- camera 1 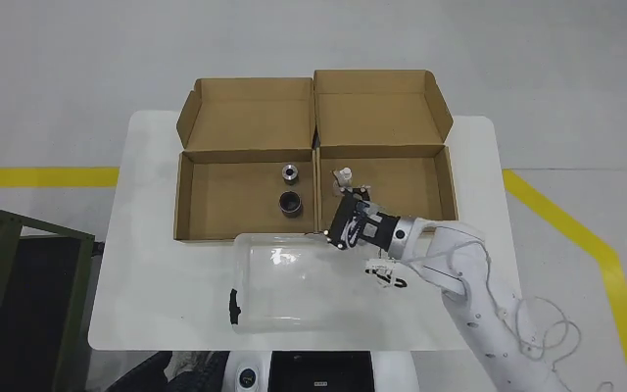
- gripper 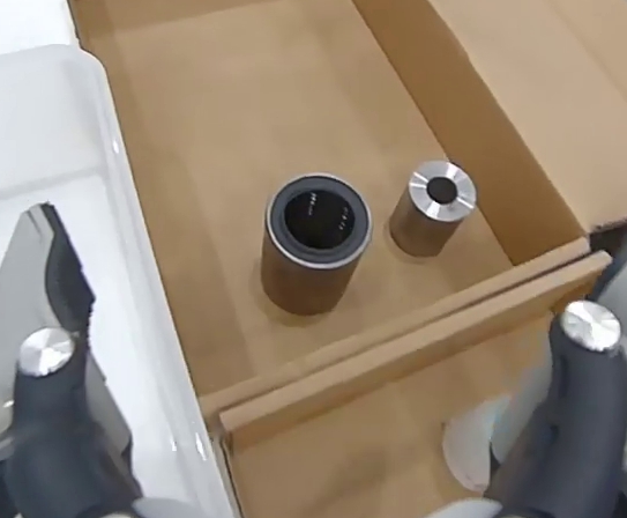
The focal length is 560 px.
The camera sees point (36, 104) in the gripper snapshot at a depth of 276 mm.
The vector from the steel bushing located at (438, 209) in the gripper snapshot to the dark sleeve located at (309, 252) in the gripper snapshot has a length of 84 mm.
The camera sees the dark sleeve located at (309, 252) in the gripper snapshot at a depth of 260 mm.
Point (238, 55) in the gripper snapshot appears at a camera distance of 385 mm.
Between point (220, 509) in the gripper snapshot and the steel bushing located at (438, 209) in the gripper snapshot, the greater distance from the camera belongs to the steel bushing located at (438, 209) in the gripper snapshot.
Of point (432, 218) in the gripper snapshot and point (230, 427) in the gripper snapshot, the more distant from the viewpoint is point (432, 218) in the gripper snapshot.
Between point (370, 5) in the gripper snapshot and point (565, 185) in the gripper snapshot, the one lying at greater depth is point (370, 5) in the gripper snapshot.
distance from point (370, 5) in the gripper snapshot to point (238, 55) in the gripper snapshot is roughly 109 mm
